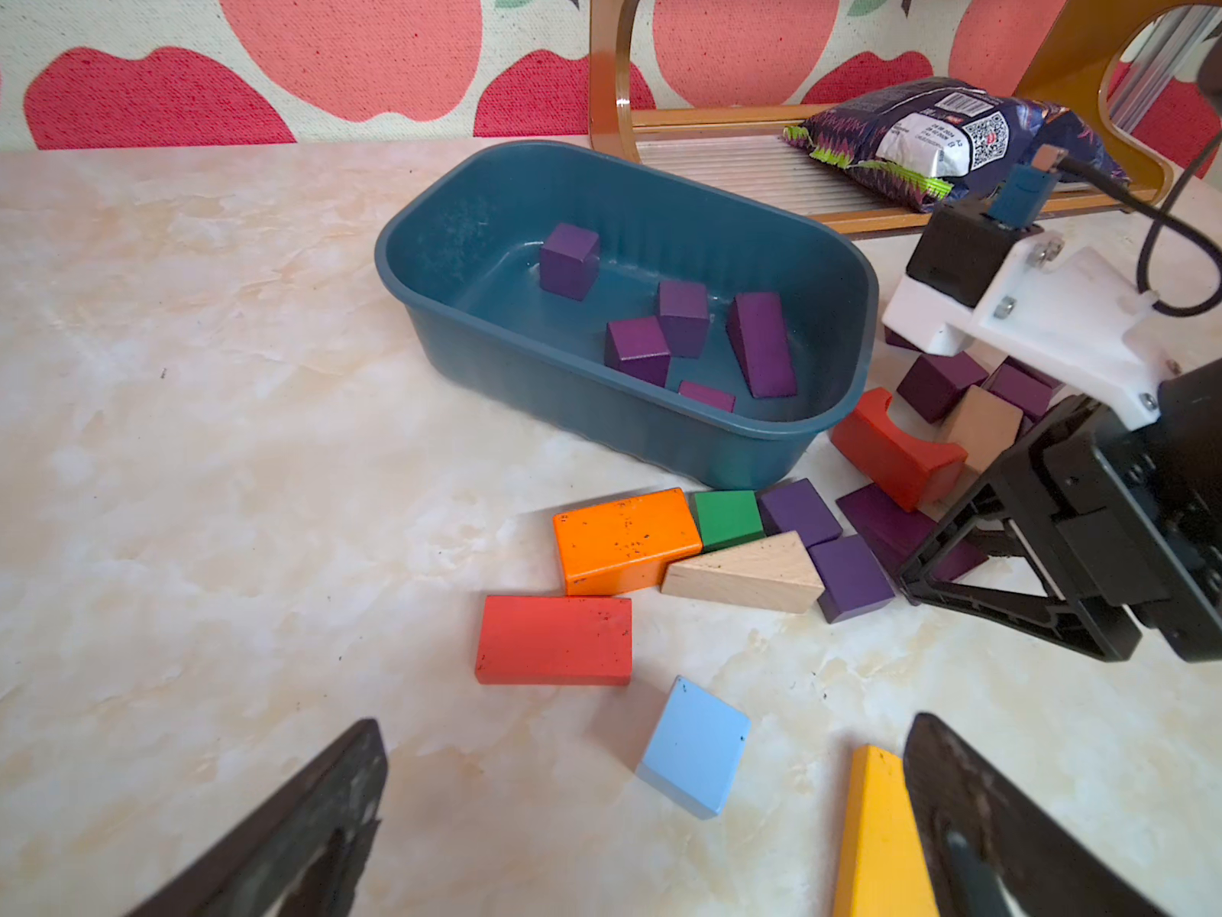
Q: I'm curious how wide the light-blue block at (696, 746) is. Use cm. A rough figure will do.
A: 3 cm
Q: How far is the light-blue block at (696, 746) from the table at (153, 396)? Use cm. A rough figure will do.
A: 31 cm
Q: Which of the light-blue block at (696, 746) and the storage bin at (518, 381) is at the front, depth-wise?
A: the light-blue block
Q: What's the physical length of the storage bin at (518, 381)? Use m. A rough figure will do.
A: 0.24 m
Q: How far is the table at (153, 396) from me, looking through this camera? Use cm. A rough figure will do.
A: 26 cm
